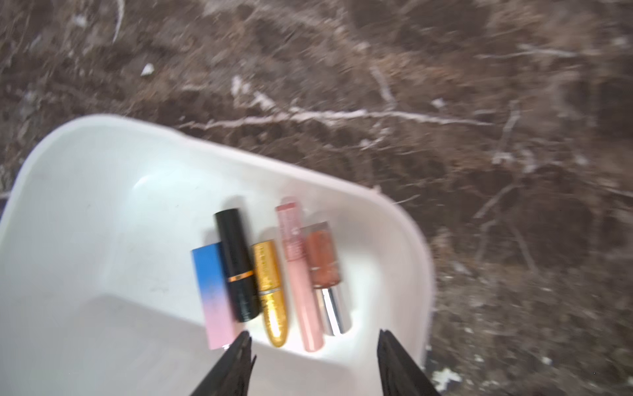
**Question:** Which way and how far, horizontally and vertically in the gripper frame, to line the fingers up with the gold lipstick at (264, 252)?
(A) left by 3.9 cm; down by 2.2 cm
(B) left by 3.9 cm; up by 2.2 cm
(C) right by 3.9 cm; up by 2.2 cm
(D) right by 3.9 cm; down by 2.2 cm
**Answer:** A

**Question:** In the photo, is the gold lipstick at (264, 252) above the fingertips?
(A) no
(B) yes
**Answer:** B

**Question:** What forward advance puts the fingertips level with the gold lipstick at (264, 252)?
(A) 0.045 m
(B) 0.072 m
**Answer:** B

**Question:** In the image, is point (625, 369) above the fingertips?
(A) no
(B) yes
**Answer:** A

